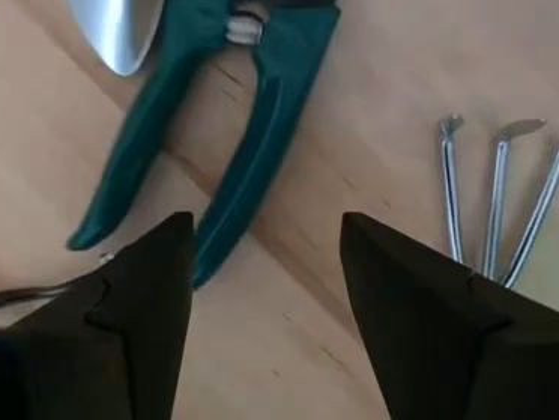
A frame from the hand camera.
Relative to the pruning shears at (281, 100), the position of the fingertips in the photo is lower.
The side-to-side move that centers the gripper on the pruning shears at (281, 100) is 0.5 cm to the right.
